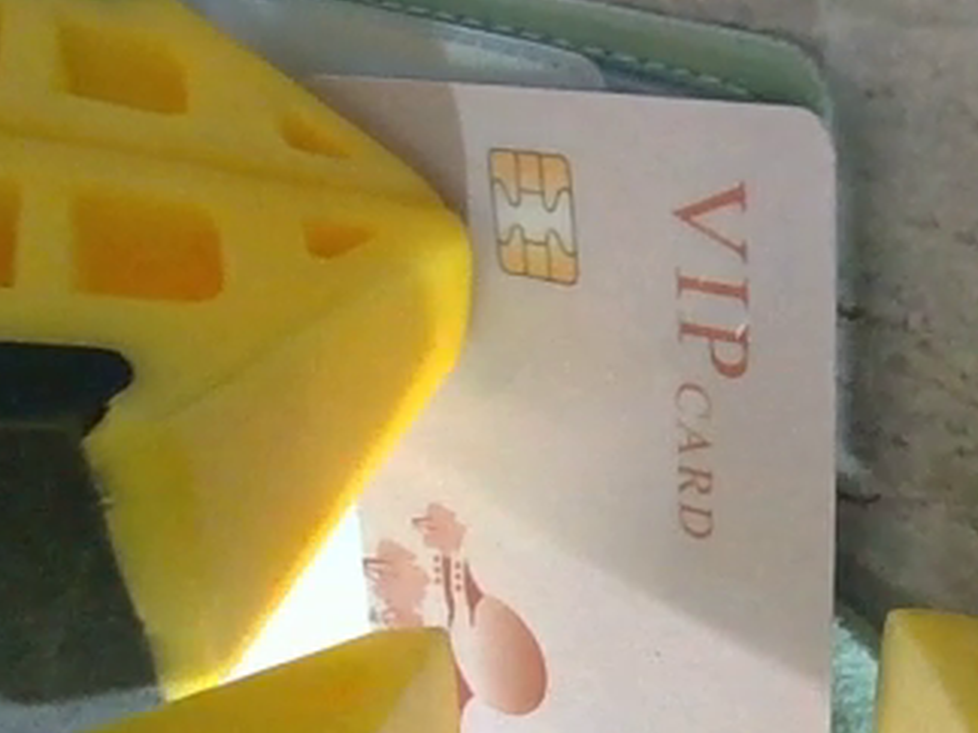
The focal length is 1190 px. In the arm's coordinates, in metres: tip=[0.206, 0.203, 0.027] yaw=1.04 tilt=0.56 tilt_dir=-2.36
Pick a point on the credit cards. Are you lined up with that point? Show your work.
Credit cards: pixel (655, 504)
Where the gripper would land: (742, 595)
Offset right in the image ≈ -0.009 m
Offset up in the image ≈ 0.007 m
Image right, in the arm's axes = (cos(yaw), sin(yaw)) = (cos(1.04), sin(1.04)) = (0.506, 0.862)
Image up, in the arm's axes = (-sin(yaw), cos(yaw)) = (-0.862, 0.506)
Move = offset right × image right + offset up × image up = -0.009 × (0.506, 0.862) + 0.007 × (-0.862, 0.506) = (-0.011, -0.004) m
Target = tip + move = (0.206, 0.203) + (-0.011, -0.004) = (0.195, 0.199) m
Distance to move = √((-0.011)² + (-0.004)²) = 0.012 m
Lined up (within 0.02 m)? 0.012 < 0.02, so yes
